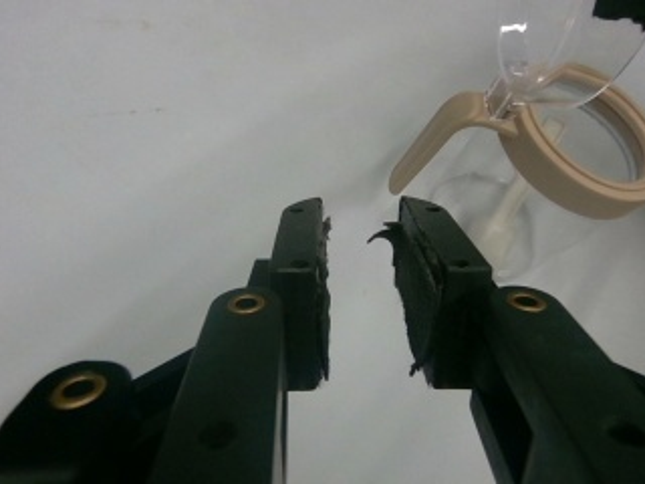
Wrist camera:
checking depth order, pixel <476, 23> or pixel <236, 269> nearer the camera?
Pixel <236, 269>, it seems.
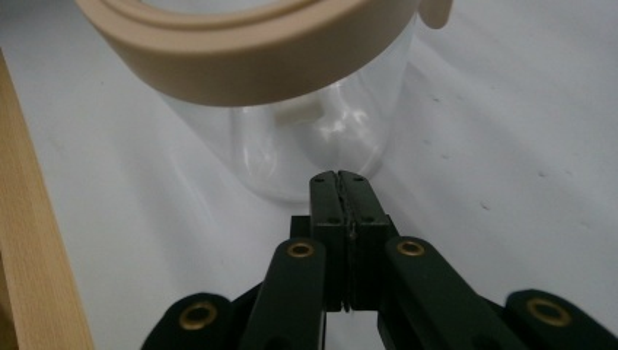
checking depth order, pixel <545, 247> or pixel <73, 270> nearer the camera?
Pixel <545, 247>, it seems.
